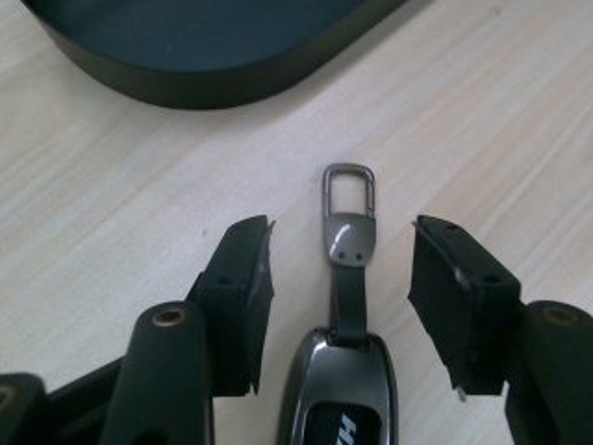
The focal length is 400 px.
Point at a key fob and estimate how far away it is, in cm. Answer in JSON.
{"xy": [340, 394], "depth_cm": 13.4}
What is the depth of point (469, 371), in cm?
7.7
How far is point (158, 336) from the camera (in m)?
0.06
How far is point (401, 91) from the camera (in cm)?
18.0
